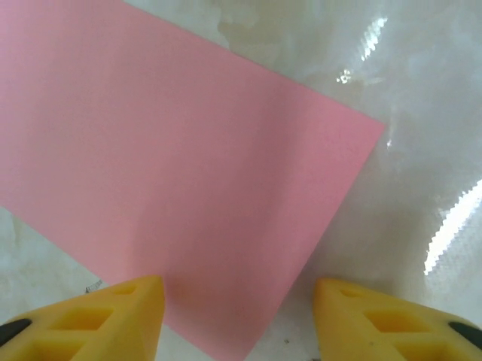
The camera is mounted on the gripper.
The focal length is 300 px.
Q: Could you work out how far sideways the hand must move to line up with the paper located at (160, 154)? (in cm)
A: 2.7 left
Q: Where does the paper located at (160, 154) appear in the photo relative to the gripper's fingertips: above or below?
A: above
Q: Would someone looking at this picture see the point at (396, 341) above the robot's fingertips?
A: no
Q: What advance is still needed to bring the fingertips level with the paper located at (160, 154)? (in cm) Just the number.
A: 2.6
